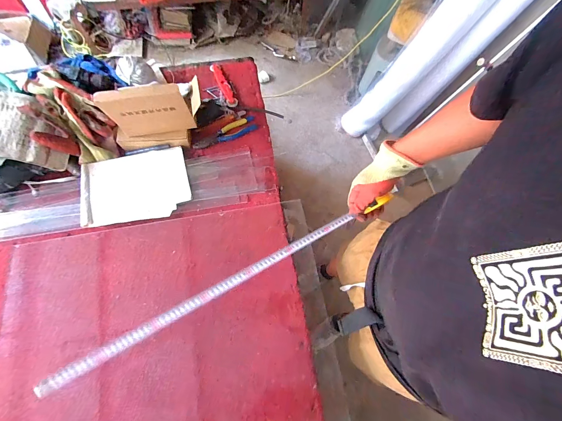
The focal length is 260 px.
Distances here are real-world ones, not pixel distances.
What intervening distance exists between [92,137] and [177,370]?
24.50 inches

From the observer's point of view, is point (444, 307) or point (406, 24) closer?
point (444, 307)

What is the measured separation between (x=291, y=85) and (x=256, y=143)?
1.421 meters

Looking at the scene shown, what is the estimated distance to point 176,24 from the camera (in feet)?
6.444

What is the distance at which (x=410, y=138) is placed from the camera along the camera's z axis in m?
0.529

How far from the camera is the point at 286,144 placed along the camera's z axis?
1719mm

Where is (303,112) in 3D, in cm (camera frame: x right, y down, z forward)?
(15.9, -68.4, 184.0)

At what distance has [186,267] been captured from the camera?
0.643 meters

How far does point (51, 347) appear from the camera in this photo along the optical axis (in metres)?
0.576

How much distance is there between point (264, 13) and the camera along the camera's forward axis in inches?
84.19

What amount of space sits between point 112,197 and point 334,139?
143.1 centimetres

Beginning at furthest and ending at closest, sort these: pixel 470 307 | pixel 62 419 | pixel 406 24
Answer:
pixel 406 24, pixel 62 419, pixel 470 307

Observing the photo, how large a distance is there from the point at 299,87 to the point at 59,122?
5.144ft

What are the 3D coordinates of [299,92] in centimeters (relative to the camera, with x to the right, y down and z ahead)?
(13.7, -85.2, 190.4)

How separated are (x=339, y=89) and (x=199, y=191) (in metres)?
1.657

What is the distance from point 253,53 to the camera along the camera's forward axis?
211.7cm

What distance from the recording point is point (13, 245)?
2.156 ft

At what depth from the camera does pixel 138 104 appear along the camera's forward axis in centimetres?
61.3

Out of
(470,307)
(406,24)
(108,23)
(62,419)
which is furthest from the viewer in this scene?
(108,23)

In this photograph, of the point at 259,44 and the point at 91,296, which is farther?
the point at 259,44

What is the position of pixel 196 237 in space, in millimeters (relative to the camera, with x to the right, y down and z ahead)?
(-215, 70, 671)

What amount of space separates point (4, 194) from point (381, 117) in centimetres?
178.4

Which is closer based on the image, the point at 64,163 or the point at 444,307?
the point at 444,307
